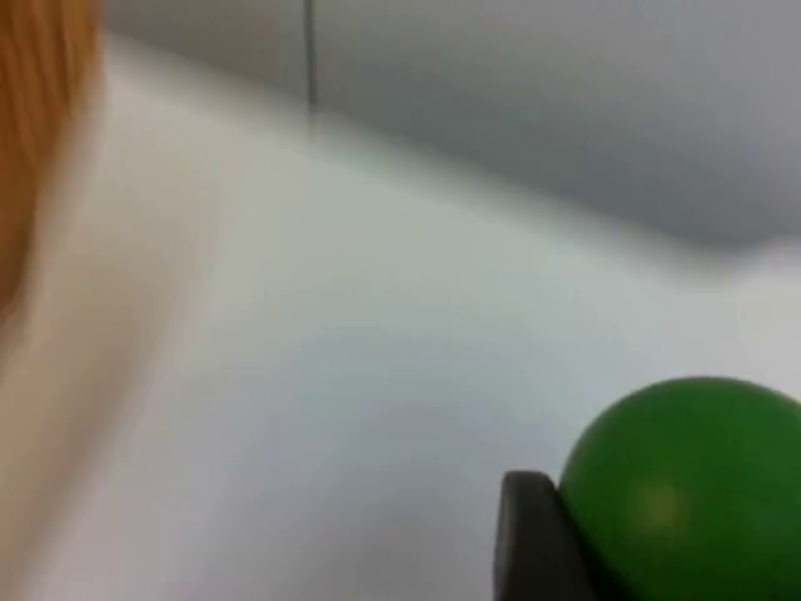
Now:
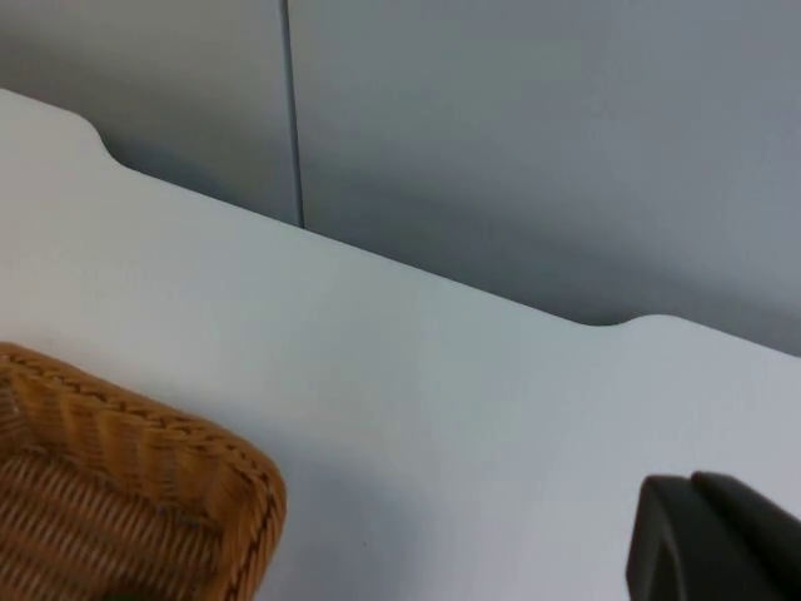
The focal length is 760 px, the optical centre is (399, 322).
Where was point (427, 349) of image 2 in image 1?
[468, 308]
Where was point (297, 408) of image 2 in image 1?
[290, 372]
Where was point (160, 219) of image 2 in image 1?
[132, 147]
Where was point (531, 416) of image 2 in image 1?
[613, 395]
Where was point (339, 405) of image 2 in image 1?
[348, 370]
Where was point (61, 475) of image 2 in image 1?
out of view
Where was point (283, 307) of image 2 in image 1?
[279, 250]
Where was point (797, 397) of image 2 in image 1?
out of view
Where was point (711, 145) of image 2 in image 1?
out of view
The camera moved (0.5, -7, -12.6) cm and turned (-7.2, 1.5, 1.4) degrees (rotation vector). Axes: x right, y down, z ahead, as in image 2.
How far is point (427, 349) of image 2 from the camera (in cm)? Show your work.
In image 1: (468, 308)
Lens distortion: small
With the camera's turn undone = (468, 308) rotated by (7.2, -1.5, -1.4) degrees = (447, 210)
Parallax in y = 210 − 349 = -139 px
Pixels from centre = 210 − 322 = -112 px
Depth = (focal length × move down − pixels from centre × move ahead) / parallax = (760 × (-7) − (-112) × (-12.6)) / (-139) = (-5320 − 1411.2) / (-139) = -6731.2 / (-139) = 48.4 cm
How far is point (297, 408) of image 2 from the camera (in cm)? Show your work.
In image 1: (290, 372)
Lens distortion: small
With the camera's turn undone = (290, 372) rotated by (7.2, -1.5, -1.4) degrees = (270, 279)
Parallax in y = 279 − 408 = -129 px
Pixels from centre = 279 − 322 = -43 px
Depth = (focal length × move down − pixels from centre × move ahead) / parallax = (760 × (-7) − (-43) × (-12.6)) / (-129) = (-5320 − 541.8) / (-129) = -5861.8 / (-129) = 45.4 cm
